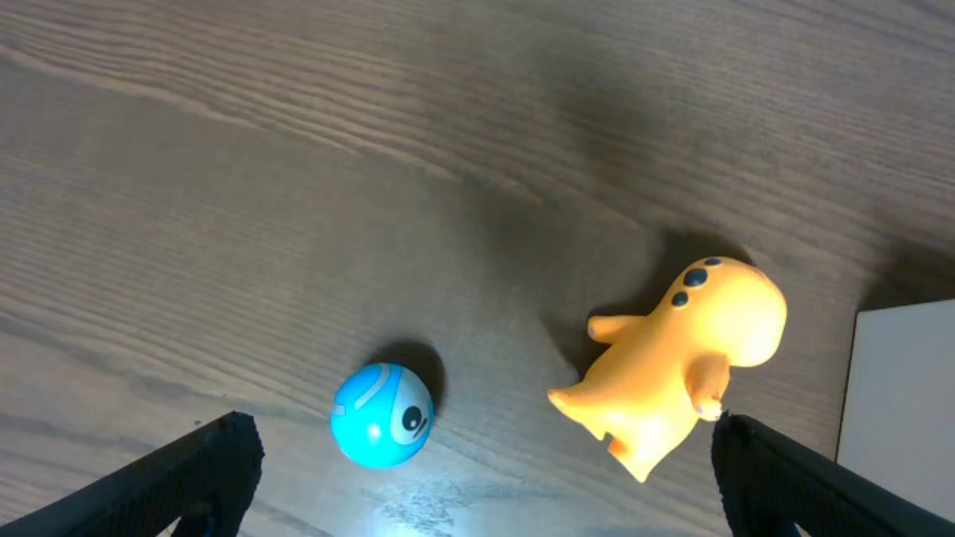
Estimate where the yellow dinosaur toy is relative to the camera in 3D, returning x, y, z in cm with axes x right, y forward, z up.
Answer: (9.1, 25.7, -6.3)
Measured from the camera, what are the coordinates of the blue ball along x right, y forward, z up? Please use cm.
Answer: (-5.3, 26.1, -7.7)
